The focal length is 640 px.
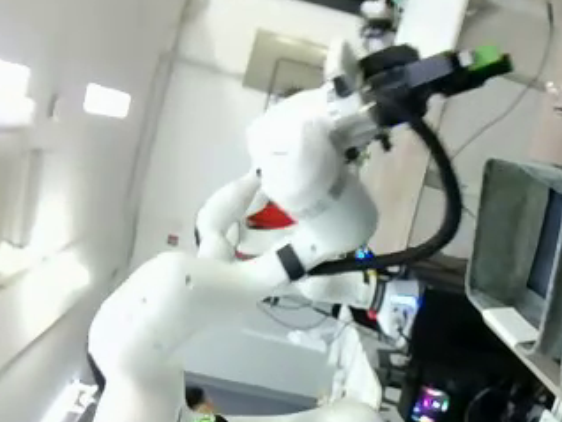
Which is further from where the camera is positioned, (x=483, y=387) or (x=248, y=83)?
(x=248, y=83)

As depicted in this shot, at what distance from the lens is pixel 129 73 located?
16.953 ft

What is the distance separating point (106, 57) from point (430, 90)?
4158 millimetres

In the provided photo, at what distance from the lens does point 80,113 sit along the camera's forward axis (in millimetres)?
4206

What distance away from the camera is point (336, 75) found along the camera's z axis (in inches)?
29.65

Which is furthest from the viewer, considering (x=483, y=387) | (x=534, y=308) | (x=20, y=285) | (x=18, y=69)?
(x=20, y=285)

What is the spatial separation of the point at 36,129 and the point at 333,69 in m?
3.137

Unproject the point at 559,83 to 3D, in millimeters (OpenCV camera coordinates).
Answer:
(451, -218, 978)

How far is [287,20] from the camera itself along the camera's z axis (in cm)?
655.0

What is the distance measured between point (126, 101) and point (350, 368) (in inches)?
136.43

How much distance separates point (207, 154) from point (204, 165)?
11.3 centimetres

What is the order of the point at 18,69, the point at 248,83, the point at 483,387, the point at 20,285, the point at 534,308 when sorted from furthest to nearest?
1. the point at 248,83
2. the point at 20,285
3. the point at 18,69
4. the point at 483,387
5. the point at 534,308

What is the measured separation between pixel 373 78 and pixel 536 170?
250 mm

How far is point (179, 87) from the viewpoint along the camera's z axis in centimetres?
650.7

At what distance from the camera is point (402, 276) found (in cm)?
203.5

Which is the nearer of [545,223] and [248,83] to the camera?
[545,223]

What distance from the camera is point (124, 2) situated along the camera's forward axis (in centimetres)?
458.5

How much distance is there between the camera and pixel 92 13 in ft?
13.173

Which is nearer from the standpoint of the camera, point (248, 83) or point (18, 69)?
point (18, 69)

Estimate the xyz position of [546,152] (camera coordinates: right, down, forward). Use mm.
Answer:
(425, -100, 973)

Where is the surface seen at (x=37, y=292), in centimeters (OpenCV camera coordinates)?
(-153.0, 47.4, 381.5)

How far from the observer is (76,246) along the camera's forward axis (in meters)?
4.594

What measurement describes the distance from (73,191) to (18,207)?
0.982 meters
